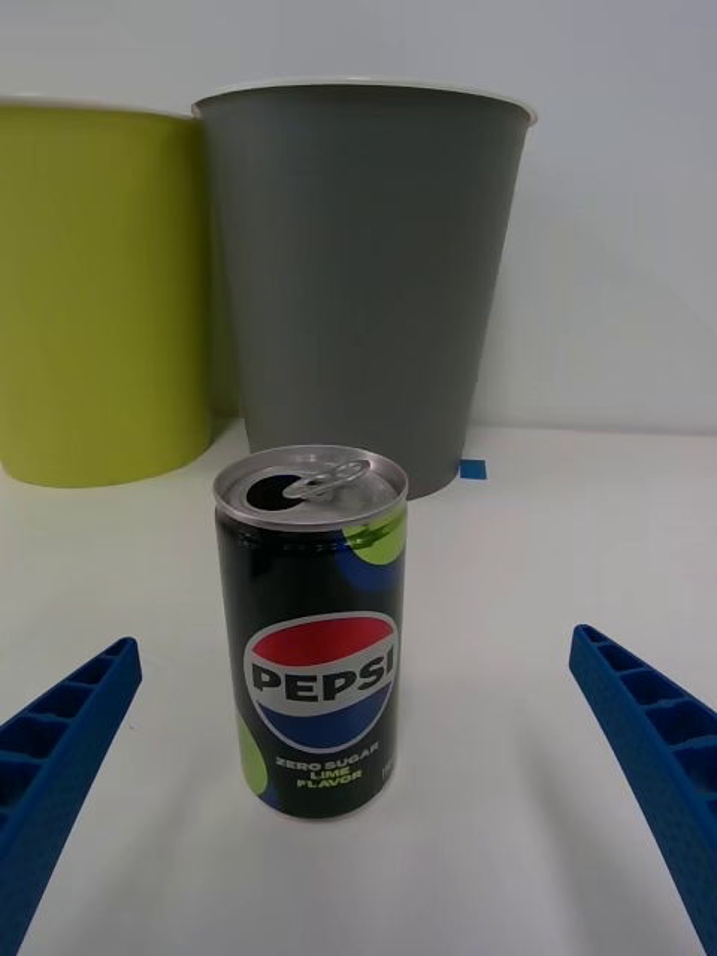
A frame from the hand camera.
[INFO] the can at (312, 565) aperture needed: 4.7 cm.
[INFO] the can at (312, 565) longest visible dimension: 11.2 cm.
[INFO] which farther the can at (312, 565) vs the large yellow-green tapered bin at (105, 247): The large yellow-green tapered bin.
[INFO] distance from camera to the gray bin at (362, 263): 31.0 cm.
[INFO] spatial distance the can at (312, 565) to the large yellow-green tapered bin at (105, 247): 29.1 cm.
